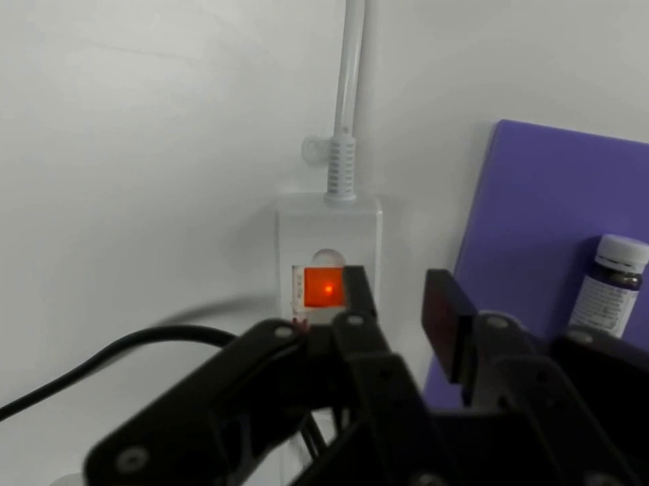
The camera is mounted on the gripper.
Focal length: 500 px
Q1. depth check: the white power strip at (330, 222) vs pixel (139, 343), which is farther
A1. Pixel (139, 343), I'd say.

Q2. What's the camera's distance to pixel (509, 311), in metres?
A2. Around 0.273 metres.

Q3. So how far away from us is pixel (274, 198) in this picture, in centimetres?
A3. Around 25.6 centimetres.

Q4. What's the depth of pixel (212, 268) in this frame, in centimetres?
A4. About 26.6 centimetres.

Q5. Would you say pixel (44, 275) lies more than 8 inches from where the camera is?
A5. Yep.

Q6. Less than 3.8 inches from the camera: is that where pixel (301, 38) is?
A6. Nope.

